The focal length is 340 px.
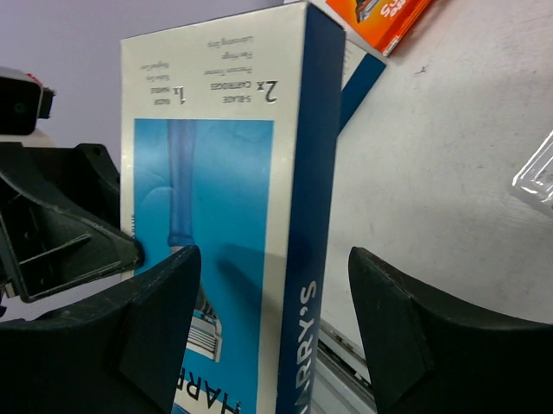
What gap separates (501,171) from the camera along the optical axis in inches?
10.23

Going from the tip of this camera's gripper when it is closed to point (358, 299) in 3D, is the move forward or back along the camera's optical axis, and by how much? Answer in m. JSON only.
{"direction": "back", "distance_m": 0.021}

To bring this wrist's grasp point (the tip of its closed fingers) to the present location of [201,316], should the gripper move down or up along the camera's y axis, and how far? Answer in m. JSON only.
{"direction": "down", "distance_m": 0.033}

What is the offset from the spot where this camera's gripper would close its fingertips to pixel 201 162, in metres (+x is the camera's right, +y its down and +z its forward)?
(-0.029, -0.038, 0.001)

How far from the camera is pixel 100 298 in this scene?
8.6 cm

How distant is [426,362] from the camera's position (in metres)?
0.070

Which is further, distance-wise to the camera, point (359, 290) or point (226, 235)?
point (226, 235)

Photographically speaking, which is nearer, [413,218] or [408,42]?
[413,218]

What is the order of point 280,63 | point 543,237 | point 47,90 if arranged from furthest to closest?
point 47,90, point 543,237, point 280,63

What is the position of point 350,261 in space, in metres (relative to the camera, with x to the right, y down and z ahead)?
(0.031, 0.023, 0.142)

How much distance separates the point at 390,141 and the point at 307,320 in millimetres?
269

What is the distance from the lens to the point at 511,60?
274mm

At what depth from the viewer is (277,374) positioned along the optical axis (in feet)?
0.459

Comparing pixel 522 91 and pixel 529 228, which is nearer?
pixel 529 228

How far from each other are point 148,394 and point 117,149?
2.004 ft

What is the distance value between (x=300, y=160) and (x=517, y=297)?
8.09 inches

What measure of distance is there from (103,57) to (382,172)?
51.9 cm

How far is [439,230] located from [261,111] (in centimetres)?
22.6

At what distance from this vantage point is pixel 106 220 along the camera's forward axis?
0.793 ft

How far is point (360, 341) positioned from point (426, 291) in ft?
0.880

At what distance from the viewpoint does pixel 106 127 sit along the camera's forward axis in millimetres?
608

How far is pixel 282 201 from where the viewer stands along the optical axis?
129mm

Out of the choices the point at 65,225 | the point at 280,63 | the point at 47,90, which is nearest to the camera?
the point at 280,63

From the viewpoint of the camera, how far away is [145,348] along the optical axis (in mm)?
88

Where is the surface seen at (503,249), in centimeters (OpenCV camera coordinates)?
(16.7, 3.2, 24.6)

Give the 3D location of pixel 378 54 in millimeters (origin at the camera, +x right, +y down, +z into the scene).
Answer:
(124, -181, 404)

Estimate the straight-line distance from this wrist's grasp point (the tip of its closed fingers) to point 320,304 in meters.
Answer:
0.035
